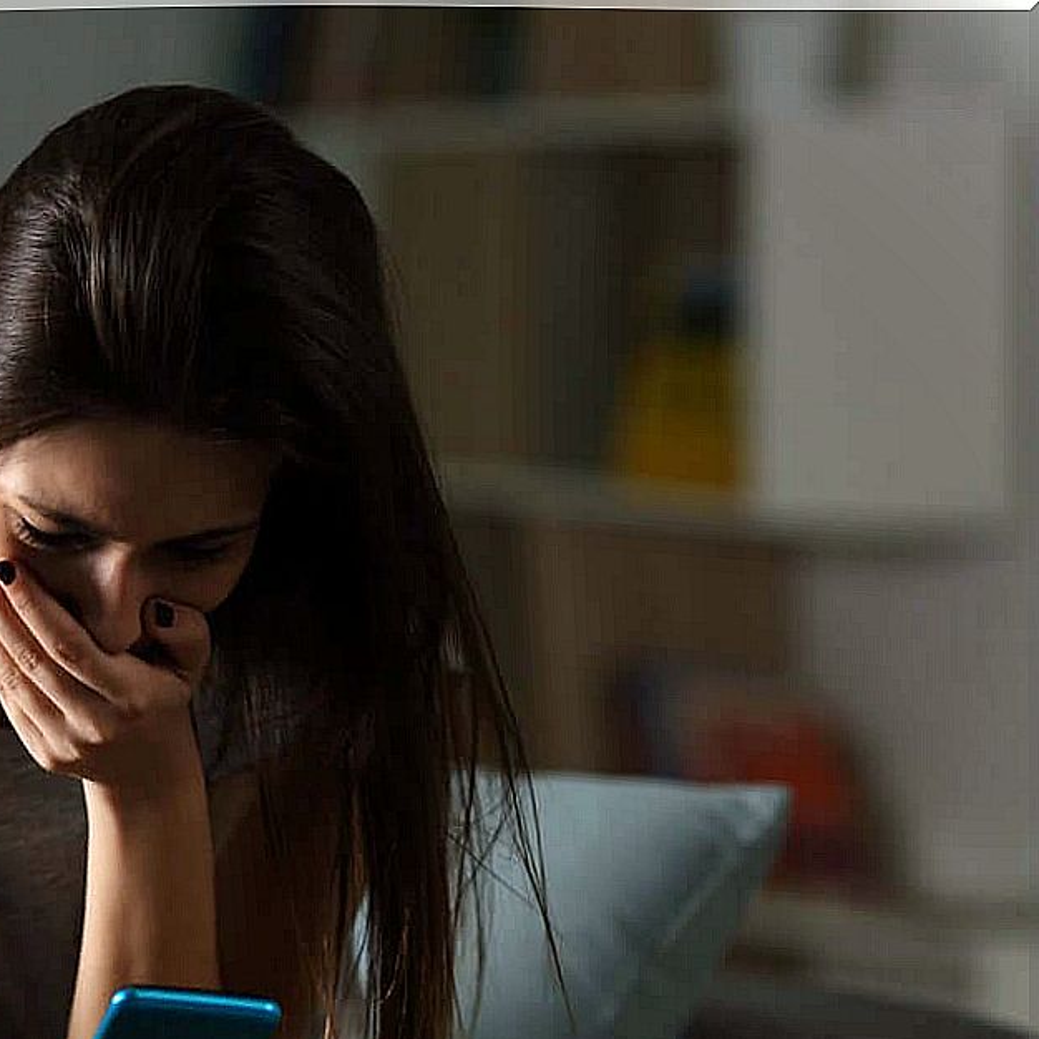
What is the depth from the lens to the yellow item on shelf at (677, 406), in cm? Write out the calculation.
Edges: (677, 337), (677, 491)
Real size parallel to the image plane ≈ 17.4 cm
Size in pixels = 491 - 337 = 154 px
Focal length ≈ 4760 px
Depth = focal length × real size / size in pixels = 4760 × 17.4 / 154 = 537.8 cm
